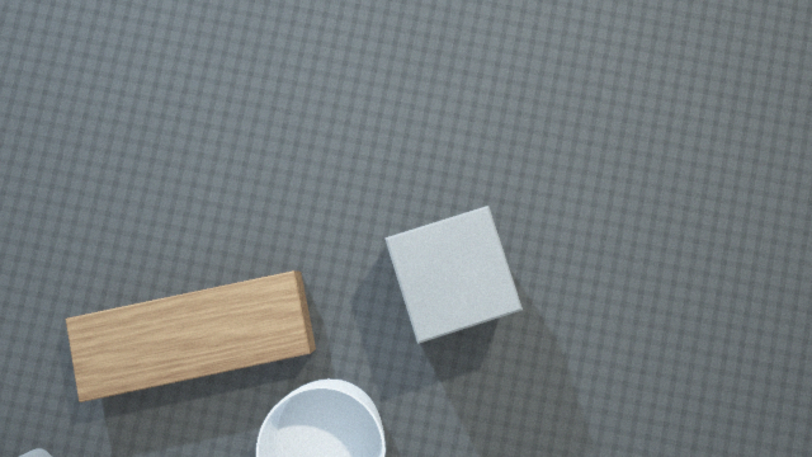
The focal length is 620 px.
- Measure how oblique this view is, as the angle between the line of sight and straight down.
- About 5 degrees
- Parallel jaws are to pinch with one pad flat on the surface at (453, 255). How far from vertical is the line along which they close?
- About 0 degrees
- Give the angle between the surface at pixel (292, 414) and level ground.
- About 0 degrees
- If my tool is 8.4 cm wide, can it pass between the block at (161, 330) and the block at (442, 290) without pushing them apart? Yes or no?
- No
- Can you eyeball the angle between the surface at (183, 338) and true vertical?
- About 90 degrees
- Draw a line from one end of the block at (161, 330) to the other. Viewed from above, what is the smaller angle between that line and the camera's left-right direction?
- About 12 degrees
